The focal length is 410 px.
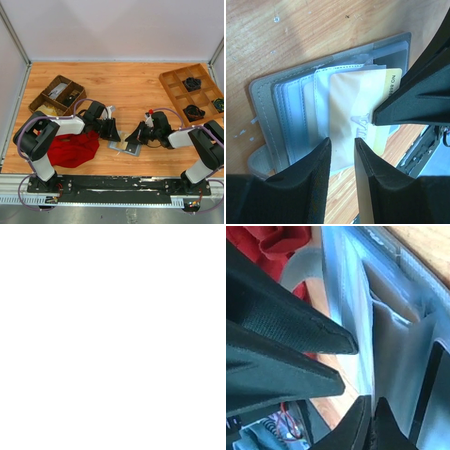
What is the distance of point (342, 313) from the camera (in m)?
0.188

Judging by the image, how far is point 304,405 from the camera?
0.445 metres

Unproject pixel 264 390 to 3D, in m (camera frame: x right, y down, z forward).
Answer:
(-0.031, 0.023, 0.180)

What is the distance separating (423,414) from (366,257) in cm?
6.1

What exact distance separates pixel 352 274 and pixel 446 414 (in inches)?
2.60

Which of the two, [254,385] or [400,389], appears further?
[254,385]

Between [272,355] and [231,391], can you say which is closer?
[272,355]

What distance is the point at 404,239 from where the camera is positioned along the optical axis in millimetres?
132

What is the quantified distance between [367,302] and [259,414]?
387 mm

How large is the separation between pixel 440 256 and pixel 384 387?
0.202ft

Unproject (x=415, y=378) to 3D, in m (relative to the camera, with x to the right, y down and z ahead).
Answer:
(0.028, 0.014, 0.141)

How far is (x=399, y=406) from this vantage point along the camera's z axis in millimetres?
155

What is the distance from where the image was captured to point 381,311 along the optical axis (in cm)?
14.6

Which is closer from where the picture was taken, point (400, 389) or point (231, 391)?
point (400, 389)

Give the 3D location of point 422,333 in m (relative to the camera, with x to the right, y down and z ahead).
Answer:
(0.027, -0.001, 0.128)

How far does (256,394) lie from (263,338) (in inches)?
1.28

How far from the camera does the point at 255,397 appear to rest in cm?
18.4

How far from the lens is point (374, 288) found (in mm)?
148

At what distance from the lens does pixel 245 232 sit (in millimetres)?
274

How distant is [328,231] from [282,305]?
0.037m

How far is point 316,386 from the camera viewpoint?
0.170m
